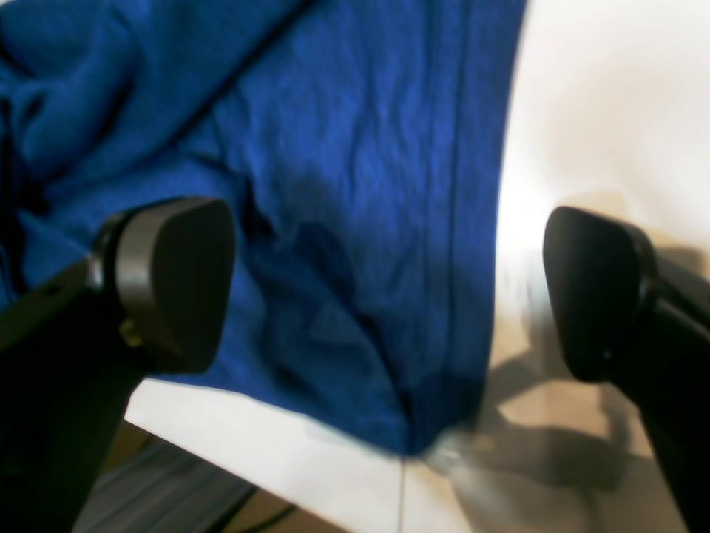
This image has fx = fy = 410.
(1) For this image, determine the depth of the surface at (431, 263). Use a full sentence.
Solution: From the lens, the surface at (431, 263) is about 133 mm away.
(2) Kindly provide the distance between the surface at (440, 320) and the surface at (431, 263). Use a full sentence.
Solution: The real-world distance between the surface at (440, 320) and the surface at (431, 263) is approximately 20 mm.
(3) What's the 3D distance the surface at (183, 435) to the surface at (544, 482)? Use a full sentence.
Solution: The segment joining the surface at (183, 435) and the surface at (544, 482) has a length of 188 mm.
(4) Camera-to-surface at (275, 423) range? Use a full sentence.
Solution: In camera coordinates, the surface at (275, 423) has a depth of 191 mm.
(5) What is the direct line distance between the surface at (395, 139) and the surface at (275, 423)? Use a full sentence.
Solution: The surface at (275, 423) lies at a distance from the surface at (395, 139) of about 138 mm.
